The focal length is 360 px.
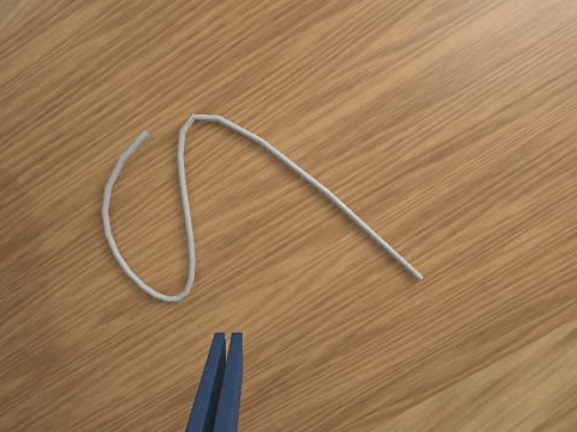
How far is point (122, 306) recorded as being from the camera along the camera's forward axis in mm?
210

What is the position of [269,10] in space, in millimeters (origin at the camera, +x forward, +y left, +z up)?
(203, 11, 110)

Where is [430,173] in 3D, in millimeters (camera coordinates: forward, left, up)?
(214, -79, 23)

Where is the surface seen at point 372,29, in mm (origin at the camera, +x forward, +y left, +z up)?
(206, -44, 100)

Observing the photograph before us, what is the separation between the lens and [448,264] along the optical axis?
8.59 inches

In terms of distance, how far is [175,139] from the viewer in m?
0.205

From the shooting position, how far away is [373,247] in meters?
0.215

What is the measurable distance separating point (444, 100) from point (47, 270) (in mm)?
249

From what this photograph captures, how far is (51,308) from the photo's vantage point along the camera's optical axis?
0.208 metres

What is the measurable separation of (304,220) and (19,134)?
170mm

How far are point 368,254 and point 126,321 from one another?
0.494ft

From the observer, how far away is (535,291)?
0.728 ft

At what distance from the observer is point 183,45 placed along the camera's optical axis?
202 mm

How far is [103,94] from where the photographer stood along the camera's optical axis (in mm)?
201

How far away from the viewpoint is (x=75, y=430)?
0.214 meters
